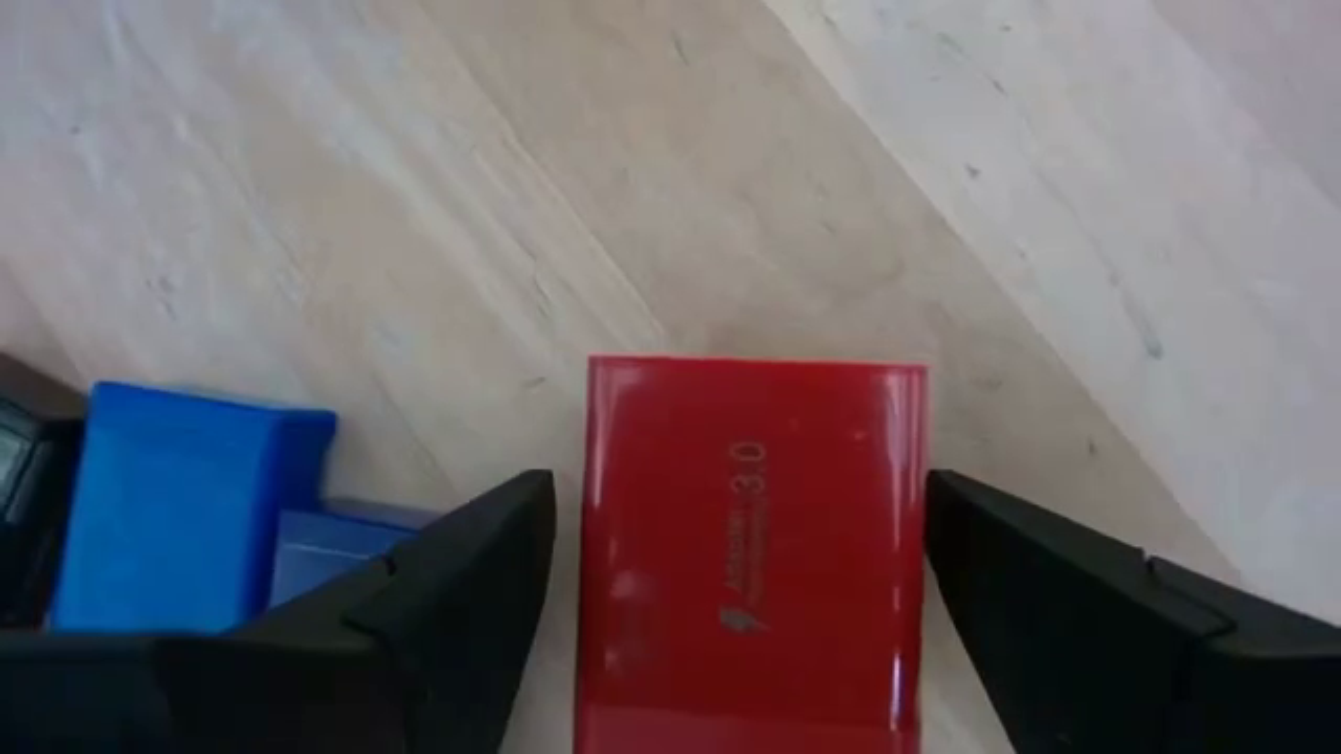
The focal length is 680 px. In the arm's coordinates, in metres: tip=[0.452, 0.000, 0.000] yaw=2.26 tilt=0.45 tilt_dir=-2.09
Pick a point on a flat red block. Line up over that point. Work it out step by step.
Flat red block: pixel (755, 533)
Spot straight below the gripper: (739, 495)
Gap right in the image: about 0.004 m
Gap up in the image: about -0.002 m
Image right, in the arm's axes = (cos(yaw), sin(yaw)) = (cos(2.26), sin(2.26)) = (-0.636, 0.772)
Image up, in the arm's axes = (-sin(yaw), cos(yaw)) = (-0.772, -0.636)
Move = gap right * image right + gap up * image up = 0.004 * (-0.636, 0.772) + (-0.002) * (-0.772, -0.636) = (-0.001, 0.004) m
Goal = tip + move = (0.452, 0.000) + (-0.001, 0.004) = (0.451, 0.004) m
Length of the move = sqrt((-0.001)^2 + 0.004^2) = 0.004 m
Lined up to begin with (within 0.02 m)? 0.004 < 0.02, so yes
